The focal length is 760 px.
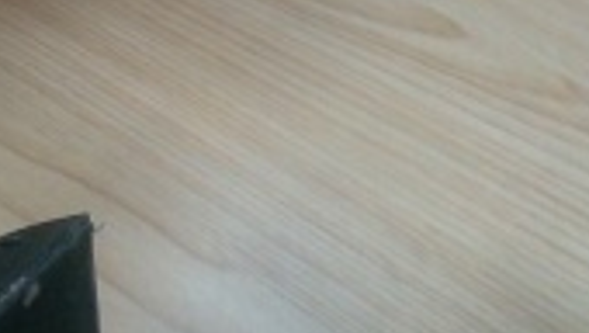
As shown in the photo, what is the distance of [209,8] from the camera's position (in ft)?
0.663

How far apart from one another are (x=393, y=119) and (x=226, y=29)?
50mm

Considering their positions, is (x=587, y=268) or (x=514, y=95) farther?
(x=514, y=95)

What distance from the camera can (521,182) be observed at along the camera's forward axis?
0.172 metres

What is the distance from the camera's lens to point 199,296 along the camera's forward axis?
14.7 cm

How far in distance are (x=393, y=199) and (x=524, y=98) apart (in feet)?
0.161

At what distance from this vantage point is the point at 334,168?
6.71 inches

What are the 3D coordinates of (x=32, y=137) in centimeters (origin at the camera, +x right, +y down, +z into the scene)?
(-5.8, -0.6, 17.1)

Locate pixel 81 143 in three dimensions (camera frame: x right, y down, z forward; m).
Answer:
(-0.047, -0.005, 0.170)

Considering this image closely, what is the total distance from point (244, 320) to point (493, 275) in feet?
0.173

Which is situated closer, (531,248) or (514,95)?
(531,248)

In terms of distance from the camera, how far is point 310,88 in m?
0.186

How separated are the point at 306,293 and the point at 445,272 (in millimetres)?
29

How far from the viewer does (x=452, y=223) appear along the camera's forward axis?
163 millimetres

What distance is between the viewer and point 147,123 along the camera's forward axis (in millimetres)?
175

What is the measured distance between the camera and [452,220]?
16.3 cm

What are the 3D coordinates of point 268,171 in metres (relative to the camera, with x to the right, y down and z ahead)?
(-0.006, 0.001, 0.168)

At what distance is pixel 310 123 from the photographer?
7.04 inches

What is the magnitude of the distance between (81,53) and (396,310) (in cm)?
10.0
